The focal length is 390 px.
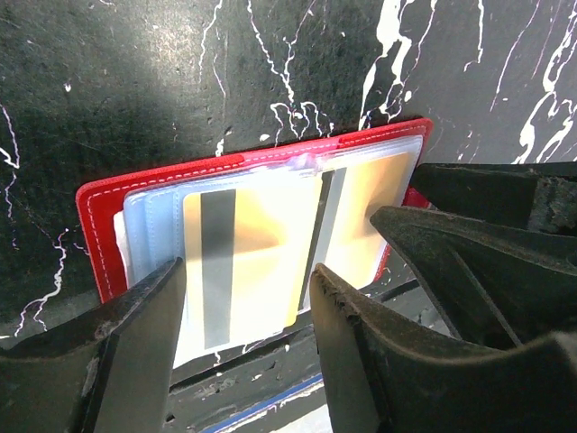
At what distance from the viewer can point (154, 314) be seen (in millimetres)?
103

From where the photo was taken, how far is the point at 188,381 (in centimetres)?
21.4

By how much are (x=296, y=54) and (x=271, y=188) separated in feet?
0.163

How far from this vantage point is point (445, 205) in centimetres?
20.6

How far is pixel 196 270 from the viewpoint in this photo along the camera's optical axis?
155 mm

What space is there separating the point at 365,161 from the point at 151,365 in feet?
0.400

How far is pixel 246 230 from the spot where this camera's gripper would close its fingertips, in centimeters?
1.7

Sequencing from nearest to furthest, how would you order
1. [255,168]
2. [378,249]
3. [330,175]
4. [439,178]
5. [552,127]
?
1. [255,168]
2. [330,175]
3. [439,178]
4. [378,249]
5. [552,127]

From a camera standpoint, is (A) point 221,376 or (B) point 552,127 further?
(B) point 552,127

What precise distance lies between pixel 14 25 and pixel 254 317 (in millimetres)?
153

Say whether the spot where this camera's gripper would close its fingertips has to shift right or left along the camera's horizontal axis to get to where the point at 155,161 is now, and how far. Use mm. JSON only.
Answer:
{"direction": "left", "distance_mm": 26}

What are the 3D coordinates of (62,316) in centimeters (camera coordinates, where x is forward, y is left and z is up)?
(13.8, 8.5, -3.8)

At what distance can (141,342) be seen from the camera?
9.0 centimetres

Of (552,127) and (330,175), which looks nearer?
(330,175)

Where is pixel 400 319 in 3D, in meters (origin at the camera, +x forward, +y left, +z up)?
(0.091, -0.025, -0.023)

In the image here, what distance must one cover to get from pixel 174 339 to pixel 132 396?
4.6cm

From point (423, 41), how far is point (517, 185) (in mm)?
75

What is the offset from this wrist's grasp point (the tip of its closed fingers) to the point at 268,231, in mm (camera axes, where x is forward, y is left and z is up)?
(17, -8, 13)

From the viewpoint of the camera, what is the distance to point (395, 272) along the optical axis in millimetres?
273

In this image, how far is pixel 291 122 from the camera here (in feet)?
0.483

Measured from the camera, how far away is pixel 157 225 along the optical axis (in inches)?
5.27

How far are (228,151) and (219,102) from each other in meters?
0.019

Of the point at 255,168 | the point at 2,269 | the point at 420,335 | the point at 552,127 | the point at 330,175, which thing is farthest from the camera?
the point at 552,127

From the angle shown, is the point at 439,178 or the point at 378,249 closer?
the point at 439,178

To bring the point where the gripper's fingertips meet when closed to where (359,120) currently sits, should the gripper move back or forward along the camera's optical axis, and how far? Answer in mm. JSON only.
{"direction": "forward", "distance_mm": 19}

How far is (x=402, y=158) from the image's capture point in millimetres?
190

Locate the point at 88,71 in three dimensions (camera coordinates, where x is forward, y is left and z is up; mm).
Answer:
(98, 53, 38)
